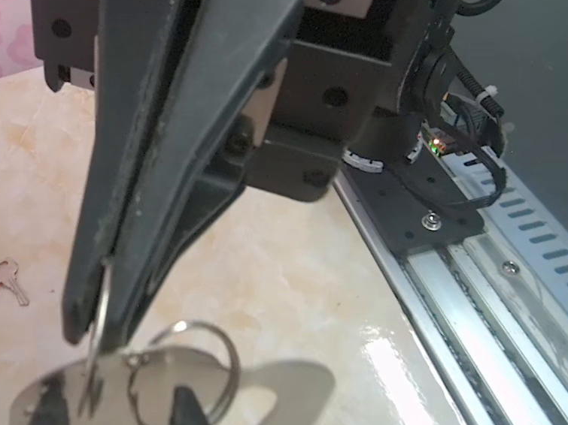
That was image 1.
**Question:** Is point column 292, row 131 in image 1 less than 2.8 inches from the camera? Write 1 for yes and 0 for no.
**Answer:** 0

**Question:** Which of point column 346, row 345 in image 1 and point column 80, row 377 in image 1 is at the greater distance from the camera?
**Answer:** Point column 346, row 345 in image 1.

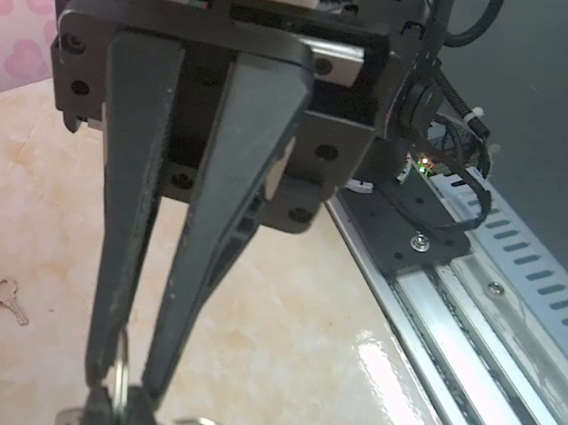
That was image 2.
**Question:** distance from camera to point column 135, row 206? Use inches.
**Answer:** 4.6 inches.

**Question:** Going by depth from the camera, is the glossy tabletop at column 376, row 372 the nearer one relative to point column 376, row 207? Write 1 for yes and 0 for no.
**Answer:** 1

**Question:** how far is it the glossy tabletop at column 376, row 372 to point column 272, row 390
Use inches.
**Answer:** 2.9 inches.

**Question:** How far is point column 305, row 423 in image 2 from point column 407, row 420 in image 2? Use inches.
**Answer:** 2.5 inches.

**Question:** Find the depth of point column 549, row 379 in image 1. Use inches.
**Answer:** 15.9 inches.

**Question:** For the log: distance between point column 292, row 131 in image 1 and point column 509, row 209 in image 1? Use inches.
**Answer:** 14.1 inches.

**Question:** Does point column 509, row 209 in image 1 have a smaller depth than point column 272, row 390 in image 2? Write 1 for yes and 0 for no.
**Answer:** 0

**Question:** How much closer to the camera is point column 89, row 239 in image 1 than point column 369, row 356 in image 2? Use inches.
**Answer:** 13.3 inches.

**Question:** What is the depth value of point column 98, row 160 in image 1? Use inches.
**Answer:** 3.6 inches.

